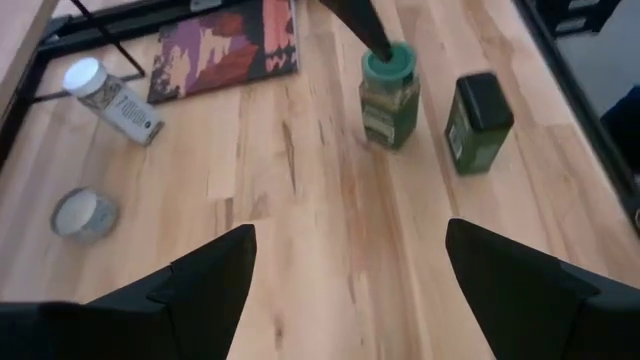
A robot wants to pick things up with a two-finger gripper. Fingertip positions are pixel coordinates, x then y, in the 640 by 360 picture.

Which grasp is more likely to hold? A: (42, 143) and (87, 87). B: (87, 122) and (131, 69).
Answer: B

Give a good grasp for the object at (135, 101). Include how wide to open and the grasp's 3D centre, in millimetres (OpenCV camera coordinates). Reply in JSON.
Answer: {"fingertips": [[79, 113], [125, 73]], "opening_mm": 67, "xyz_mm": [-248, -102, 362]}

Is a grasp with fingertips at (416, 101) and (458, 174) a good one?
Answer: No

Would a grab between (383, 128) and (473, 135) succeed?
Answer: No

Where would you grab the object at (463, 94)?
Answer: [[437, 132], [517, 110]]

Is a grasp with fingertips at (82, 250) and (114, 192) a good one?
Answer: Yes

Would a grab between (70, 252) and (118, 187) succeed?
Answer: Yes

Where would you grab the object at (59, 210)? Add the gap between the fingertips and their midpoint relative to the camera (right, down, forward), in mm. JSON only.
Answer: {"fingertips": [[73, 249], [112, 189]], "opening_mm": 77, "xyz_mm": [-267, 41, 374]}

